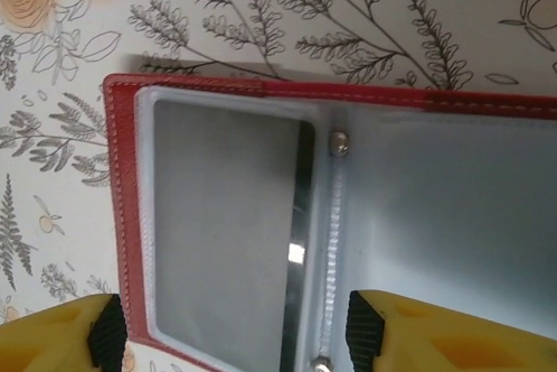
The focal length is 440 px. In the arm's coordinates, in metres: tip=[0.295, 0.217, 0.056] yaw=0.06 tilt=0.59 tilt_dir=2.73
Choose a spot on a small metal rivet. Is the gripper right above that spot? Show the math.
Small metal rivet: at (338, 139)
Going straight down, the gripper lands at: (299, 250)
Error right in the picture ≈ 0.010 m
Error up in the picture ≈ 0.032 m
Picture right, in the arm's axes = (cos(yaw), sin(yaw)) = (cos(0.06), sin(0.06)) = (0.998, 0.060)
Picture up, in the arm's axes = (-sin(yaw), cos(yaw)) = (-0.060, 0.998)
Move = error right × picture right + error up × picture up = 0.010 × (0.998, 0.060) + 0.032 × (-0.060, 0.998) = (0.008, 0.033) m
New position = tip + move = (0.295, 0.217) + (0.008, 0.033) = (0.303, 0.250) m
Length of the move = √(0.008² + 0.033²) = 0.034 m
Lined up (within 0.02 m)? 0.034 ≥ 0.02, so no
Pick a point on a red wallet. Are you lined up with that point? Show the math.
Red wallet: at (271, 198)
Going straight down, the gripper lands at: (299, 250)
Error right in the picture ≈ -0.008 m
Error up in the picture ≈ 0.015 m
Picture right, in the arm's axes = (cos(yaw), sin(yaw)) = (cos(0.06), sin(0.06)) = (0.998, 0.060)
Picture up, in the arm's axes = (-sin(yaw), cos(yaw)) = (-0.060, 0.998)
Move = error right × picture right + error up × picture up = -0.008 × (0.998, 0.060) + 0.015 × (-0.060, 0.998) = (-0.009, 0.014) m
New position = tip + move = (0.295, 0.217) + (-0.009, 0.014) = (0.286, 0.231) m
Length of the move = √((-0.009)² + 0.014²) = 0.017 m
Lined up (within 0.02 m)? 0.017 < 0.02, so yes
